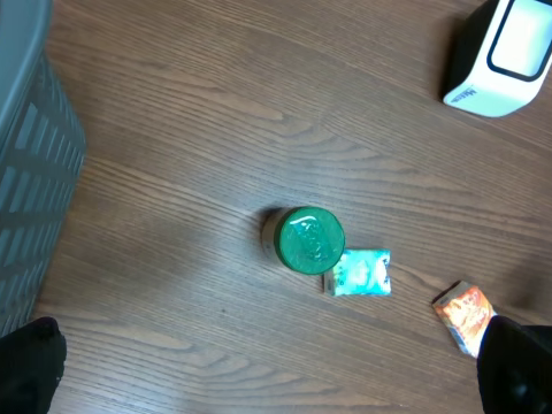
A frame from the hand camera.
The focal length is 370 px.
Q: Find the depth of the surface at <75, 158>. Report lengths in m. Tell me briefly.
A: The depth of the surface at <75, 158> is 0.327 m.
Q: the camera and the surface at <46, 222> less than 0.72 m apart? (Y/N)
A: Y
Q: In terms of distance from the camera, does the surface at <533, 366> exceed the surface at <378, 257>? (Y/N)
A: N
